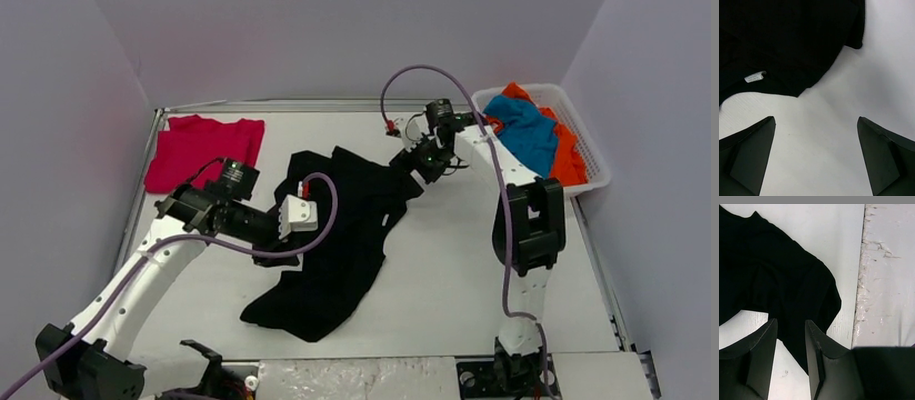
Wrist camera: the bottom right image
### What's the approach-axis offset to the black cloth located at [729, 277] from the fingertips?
16.1 cm

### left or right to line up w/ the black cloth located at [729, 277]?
Left

